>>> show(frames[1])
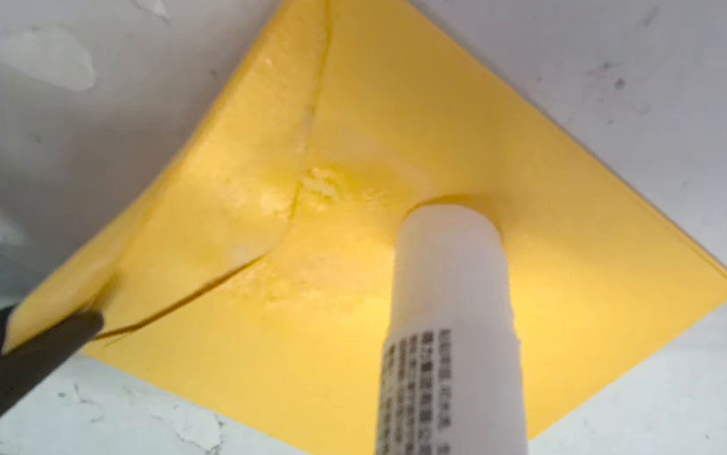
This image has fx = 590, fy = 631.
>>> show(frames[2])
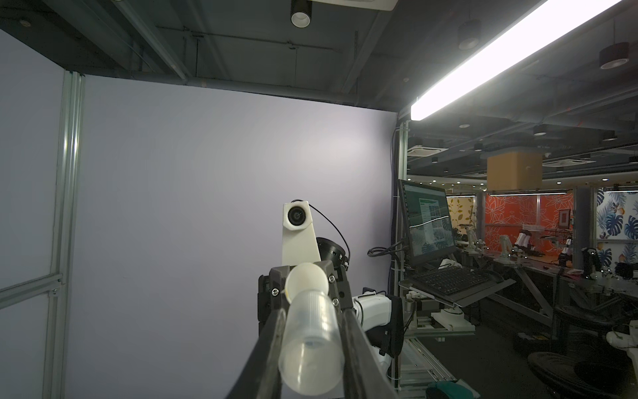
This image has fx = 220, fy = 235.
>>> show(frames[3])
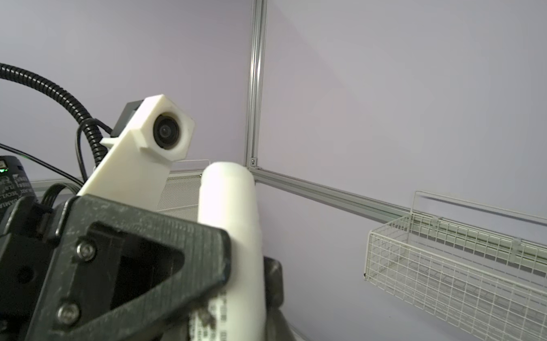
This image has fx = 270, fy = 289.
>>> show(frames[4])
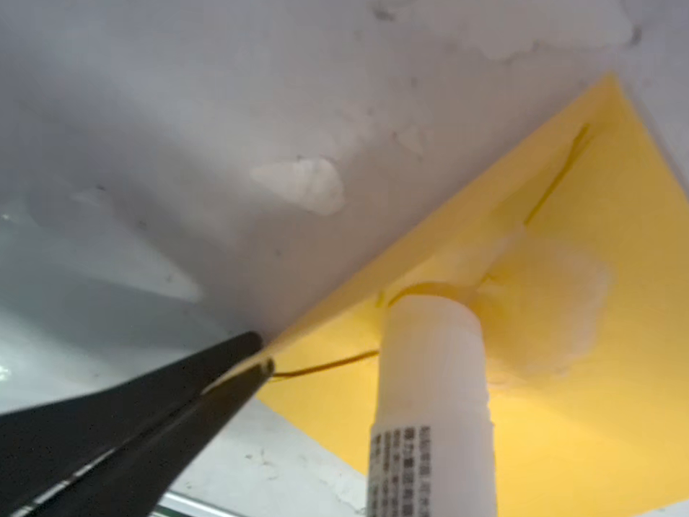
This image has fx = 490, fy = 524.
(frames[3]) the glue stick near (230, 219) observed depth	0.088 meters.
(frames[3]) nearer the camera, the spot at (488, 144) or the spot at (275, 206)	The spot at (488, 144).
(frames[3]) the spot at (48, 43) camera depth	0.495 meters.
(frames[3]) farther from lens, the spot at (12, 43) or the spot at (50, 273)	The spot at (12, 43).
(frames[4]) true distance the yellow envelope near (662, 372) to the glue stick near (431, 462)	0.062 meters.
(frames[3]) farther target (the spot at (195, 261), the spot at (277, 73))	The spot at (277, 73).
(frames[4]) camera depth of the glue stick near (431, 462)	0.081 meters.
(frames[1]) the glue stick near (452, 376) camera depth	0.091 meters.
